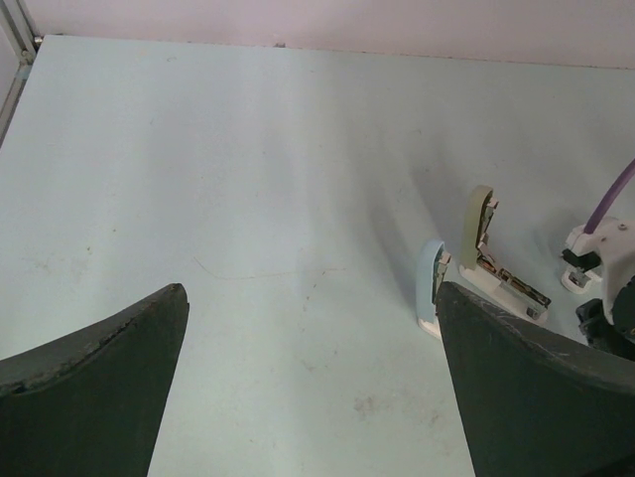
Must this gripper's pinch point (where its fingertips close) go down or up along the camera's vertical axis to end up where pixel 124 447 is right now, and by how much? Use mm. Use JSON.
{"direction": "down", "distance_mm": 31}

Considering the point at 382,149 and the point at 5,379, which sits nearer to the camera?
the point at 5,379

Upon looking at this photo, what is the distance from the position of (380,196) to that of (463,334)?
42.0 cm

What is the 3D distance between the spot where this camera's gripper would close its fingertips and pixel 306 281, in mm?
308

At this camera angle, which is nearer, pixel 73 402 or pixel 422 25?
pixel 73 402

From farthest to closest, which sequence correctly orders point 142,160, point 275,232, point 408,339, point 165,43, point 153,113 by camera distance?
point 165,43, point 153,113, point 142,160, point 275,232, point 408,339

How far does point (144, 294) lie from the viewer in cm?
42.7

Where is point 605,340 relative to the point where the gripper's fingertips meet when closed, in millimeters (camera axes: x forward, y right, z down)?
(173, 223, 60)

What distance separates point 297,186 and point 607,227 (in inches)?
12.63

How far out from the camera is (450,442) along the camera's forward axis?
39.0 cm

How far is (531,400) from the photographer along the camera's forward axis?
0.275ft

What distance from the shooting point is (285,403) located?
0.389 meters

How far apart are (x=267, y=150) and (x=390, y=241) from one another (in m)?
0.196

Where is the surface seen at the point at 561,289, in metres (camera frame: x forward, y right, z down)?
(0.493, 0.284, 0.060)

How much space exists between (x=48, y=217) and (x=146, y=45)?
0.314 metres

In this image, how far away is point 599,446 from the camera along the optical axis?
0.064 meters

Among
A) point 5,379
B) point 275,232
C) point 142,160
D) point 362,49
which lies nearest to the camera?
point 5,379

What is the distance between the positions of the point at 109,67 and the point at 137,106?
0.299 ft

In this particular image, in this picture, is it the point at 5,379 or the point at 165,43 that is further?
the point at 165,43

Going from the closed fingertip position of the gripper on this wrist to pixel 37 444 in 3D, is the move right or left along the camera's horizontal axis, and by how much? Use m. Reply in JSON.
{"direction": "left", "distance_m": 0.044}

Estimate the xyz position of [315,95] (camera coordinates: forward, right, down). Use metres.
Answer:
(0.615, -0.004, -0.205)

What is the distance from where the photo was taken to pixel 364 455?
1.229ft

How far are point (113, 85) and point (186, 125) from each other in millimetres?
124

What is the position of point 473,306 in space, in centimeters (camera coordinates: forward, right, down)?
(11.6, 4.3, 1.9)

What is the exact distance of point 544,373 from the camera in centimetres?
7.9

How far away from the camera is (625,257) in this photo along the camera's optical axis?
0.313 meters

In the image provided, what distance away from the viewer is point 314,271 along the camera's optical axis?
18.22 inches
